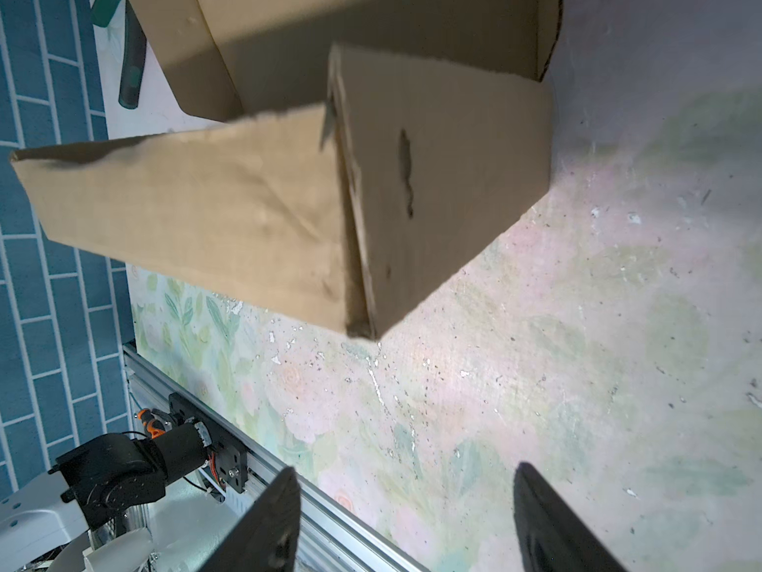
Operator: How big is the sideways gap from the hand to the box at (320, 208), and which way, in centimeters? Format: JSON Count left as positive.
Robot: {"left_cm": 1.6}
